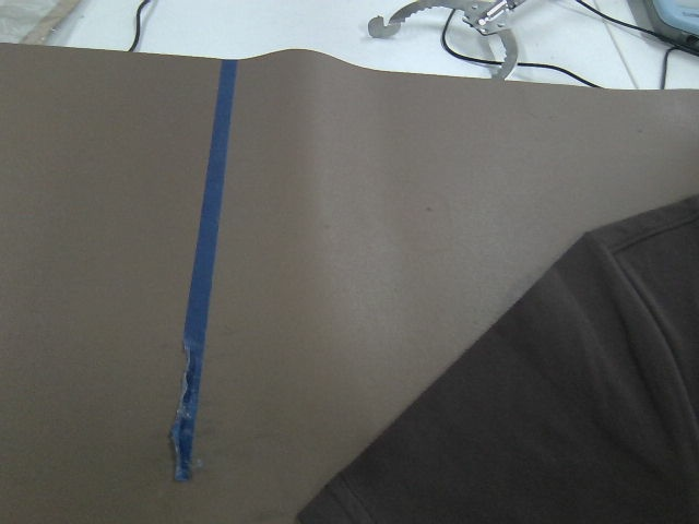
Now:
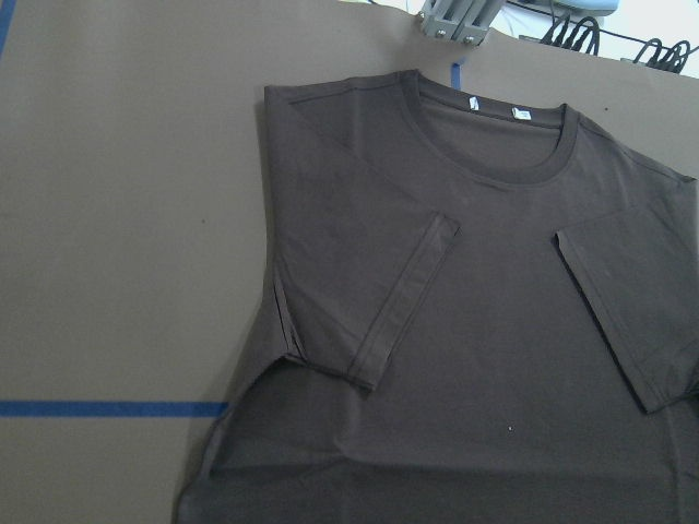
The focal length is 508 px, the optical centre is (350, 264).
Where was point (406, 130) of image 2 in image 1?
out of view
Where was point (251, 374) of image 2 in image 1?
out of view
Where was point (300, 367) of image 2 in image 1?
out of view
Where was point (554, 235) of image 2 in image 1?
out of view
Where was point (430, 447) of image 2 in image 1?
out of view
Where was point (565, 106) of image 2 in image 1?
out of view
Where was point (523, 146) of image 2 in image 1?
out of view
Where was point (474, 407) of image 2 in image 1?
out of view
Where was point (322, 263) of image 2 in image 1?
out of view
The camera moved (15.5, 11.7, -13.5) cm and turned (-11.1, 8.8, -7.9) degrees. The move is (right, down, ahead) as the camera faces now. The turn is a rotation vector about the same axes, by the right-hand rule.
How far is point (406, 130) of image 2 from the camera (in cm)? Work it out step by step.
Match in image 1: out of view, so can't triangulate
Depth ≈ 45.7 cm
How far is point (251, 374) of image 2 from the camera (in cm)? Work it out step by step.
Match in image 1: out of view, so can't triangulate
Depth ≈ 34.8 cm
